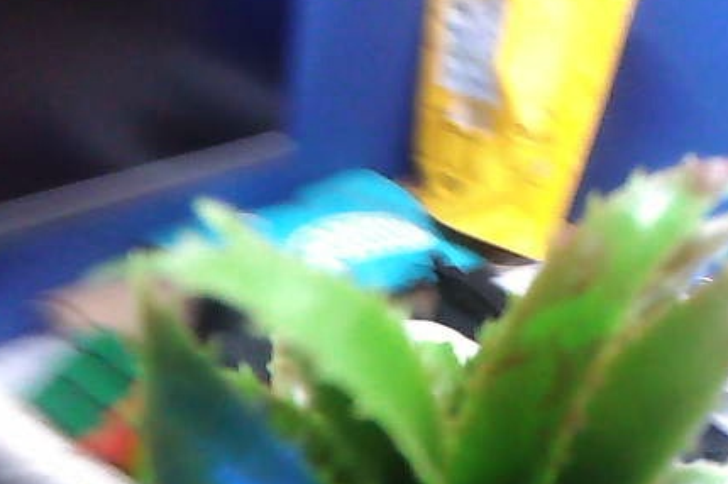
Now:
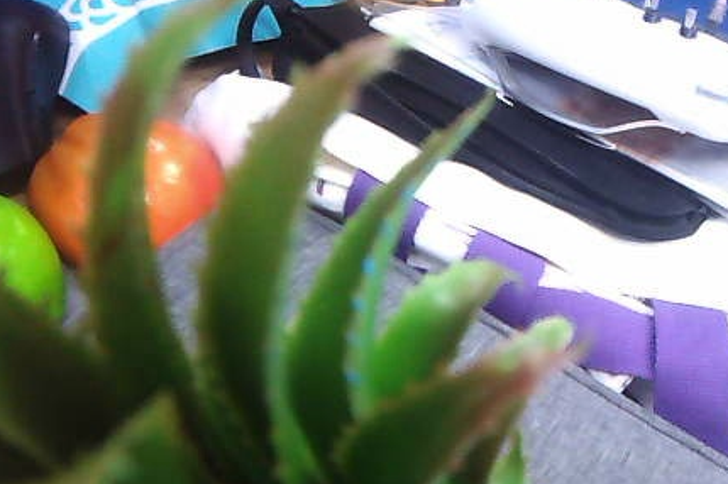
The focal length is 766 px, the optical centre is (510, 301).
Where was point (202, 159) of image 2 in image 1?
hidden
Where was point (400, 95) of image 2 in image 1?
hidden
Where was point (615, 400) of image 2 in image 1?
out of view
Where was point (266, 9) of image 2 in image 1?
[430, 267]
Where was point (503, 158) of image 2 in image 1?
hidden
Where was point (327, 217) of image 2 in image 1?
hidden
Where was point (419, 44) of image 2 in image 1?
hidden
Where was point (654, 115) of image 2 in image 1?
hidden
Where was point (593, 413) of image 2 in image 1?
out of view
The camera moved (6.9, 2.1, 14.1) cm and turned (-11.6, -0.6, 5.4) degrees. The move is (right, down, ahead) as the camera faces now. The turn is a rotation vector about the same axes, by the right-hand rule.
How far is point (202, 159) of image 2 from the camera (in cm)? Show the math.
Match in image 1: hidden, so can't triangulate
Estimated depth ≈ 32.4 cm
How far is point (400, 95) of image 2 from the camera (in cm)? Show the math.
Match in image 1: hidden, so can't triangulate
Estimated depth ≈ 37.1 cm
